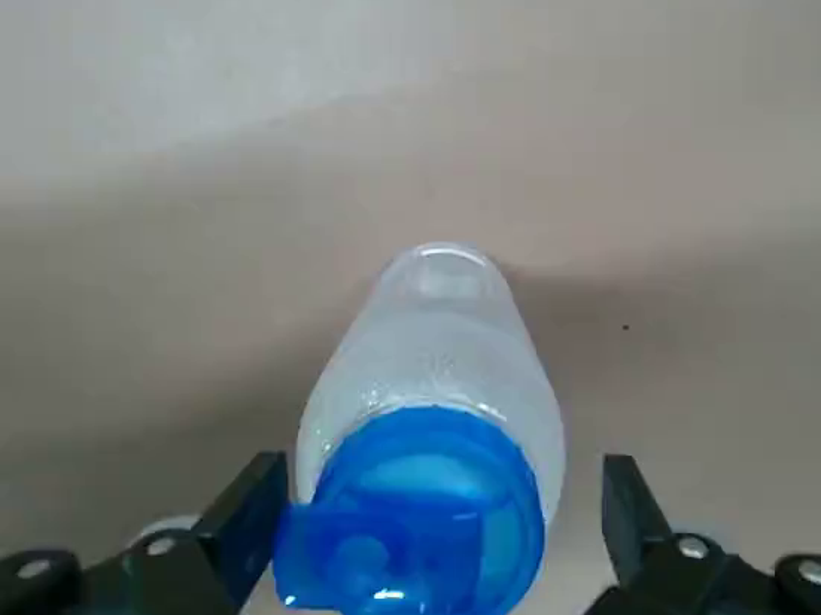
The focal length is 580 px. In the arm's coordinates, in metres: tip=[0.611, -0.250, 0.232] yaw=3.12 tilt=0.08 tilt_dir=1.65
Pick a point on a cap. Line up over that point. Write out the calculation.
Cap: at (419, 524)
Going straight down, the gripper lands at: (448, 466)
Gap right in the image: about -0.004 m
Gap up in the image: about 0.002 m
Image right, in the arm's axes = (cos(yaw), sin(yaw)) = (cos(3.12), sin(3.12)) = (-1.000, 0.022)
Image up, in the arm's axes = (-sin(yaw), cos(yaw)) = (-0.022, -1.000)
Move = gap right * image right + gap up * image up = -0.004 * (-1.000, 0.022) + 0.002 * (-0.022, -1.000) = (0.004, -0.002) m
Target = tip + move = (0.611, -0.250) + (0.004, -0.002) = (0.615, -0.252) m
Distance to move = sqrt(0.004^2 + (-0.002)^2) = 0.004 m
Lined up to begin with (within 0.02 m)? 0.004 < 0.02, so yes
